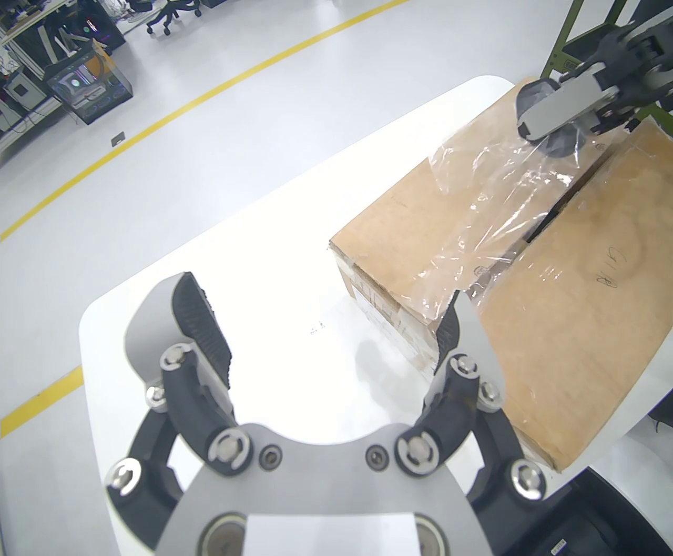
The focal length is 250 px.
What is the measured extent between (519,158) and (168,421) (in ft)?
1.035

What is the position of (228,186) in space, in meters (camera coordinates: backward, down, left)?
(-1.364, -0.519, 0.544)

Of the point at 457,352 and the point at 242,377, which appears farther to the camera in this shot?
the point at 242,377

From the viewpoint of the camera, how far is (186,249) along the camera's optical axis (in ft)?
1.551

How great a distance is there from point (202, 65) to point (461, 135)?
2.604 metres

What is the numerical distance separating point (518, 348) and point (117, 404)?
0.546m

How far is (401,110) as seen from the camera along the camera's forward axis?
1360 millimetres

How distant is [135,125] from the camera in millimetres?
1761

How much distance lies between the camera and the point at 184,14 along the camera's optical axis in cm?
248.0

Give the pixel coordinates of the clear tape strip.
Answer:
(488,221)

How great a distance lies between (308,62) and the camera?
1691mm

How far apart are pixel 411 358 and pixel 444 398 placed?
0.772 ft

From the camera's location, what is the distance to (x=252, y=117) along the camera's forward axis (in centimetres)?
156.1

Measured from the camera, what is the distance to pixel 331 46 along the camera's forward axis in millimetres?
1721

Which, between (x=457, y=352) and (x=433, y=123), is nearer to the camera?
(x=457, y=352)

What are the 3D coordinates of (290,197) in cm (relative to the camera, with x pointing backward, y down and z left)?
(-47.1, -15.7, 6.9)

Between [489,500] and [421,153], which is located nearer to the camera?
[489,500]

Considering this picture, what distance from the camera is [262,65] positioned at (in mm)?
1775
